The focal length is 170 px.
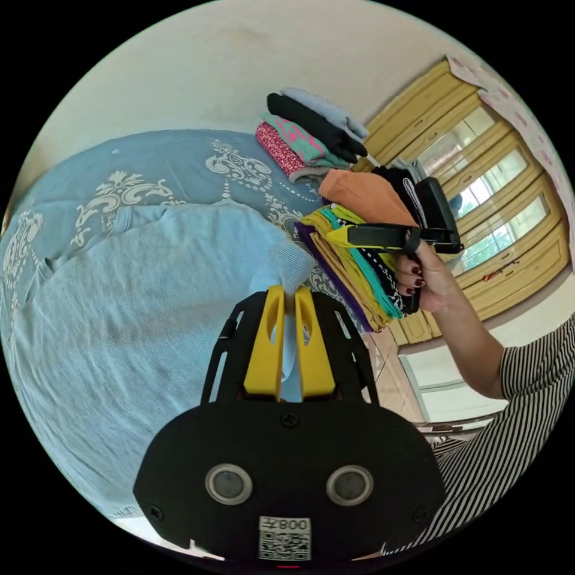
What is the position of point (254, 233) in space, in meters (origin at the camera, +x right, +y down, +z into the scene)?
(-0.084, -0.140, 0.393)

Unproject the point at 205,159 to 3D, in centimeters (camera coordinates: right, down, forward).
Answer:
(-28.7, -45.4, 42.6)

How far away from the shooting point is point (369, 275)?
1.442ft

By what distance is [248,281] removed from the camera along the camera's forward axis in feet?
1.14

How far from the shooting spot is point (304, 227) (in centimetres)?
49.1

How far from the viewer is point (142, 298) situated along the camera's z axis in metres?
0.22

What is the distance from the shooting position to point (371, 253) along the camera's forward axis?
415 mm

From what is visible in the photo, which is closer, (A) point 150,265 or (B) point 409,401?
(A) point 150,265

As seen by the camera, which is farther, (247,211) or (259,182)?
(259,182)

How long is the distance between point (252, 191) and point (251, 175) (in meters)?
0.10

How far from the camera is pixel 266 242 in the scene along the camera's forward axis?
39.9 centimetres

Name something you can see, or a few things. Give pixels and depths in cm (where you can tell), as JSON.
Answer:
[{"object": "light blue sweater", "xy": [138, 299], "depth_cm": 21.8}, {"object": "striped shirt", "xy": [498, 431]}]

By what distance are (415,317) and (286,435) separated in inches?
76.84

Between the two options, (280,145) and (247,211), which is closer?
(247,211)

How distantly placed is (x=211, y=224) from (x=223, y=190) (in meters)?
0.16

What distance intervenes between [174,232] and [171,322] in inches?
7.49

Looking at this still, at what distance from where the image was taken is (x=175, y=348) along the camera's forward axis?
22.2 cm

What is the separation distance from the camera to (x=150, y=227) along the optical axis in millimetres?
266
